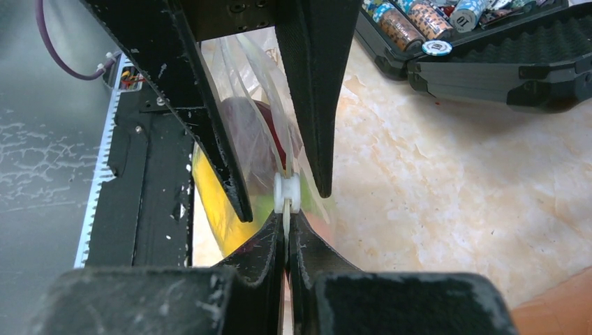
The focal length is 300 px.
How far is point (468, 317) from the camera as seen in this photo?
0.031 meters

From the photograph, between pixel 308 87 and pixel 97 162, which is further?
pixel 97 162

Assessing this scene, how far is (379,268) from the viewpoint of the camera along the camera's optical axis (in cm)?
34.3

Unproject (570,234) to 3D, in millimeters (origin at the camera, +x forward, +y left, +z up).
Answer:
(360, -332, -79)

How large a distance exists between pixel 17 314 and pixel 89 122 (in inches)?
9.94

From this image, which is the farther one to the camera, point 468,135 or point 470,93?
point 468,135

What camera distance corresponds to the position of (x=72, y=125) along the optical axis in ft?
1.423

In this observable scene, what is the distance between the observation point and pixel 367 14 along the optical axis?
0.478 meters

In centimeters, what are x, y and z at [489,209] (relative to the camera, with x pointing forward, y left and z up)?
(37.6, -24.3, -5.0)

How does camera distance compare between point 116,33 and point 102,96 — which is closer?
point 116,33

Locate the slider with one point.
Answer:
(287, 194)

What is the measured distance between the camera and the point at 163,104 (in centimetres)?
44.4

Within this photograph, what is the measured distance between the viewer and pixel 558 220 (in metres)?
0.369

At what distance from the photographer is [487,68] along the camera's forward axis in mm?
299

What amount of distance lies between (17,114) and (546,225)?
74.0 centimetres

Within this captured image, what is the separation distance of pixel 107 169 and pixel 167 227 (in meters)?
0.124

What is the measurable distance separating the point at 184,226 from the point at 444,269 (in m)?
0.309

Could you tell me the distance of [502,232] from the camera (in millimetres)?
362
